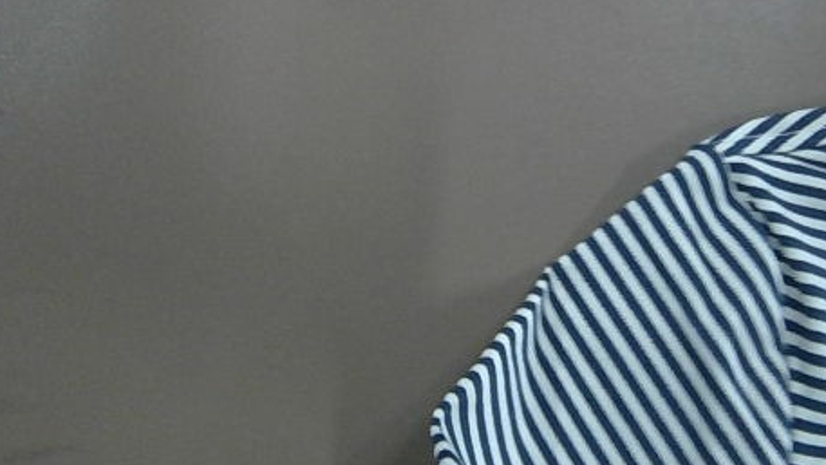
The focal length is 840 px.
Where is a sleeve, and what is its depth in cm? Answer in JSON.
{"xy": [610, 440], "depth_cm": 23.1}
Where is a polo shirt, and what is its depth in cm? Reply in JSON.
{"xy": [790, 382], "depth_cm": 24.0}
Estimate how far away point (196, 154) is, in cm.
24.3
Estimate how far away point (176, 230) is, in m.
0.237
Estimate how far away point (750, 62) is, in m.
0.269
